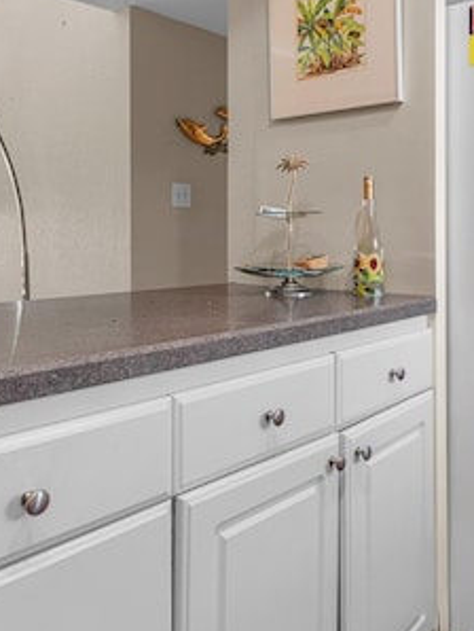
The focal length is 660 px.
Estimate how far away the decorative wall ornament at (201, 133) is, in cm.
351.7
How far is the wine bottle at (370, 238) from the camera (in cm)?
176.5
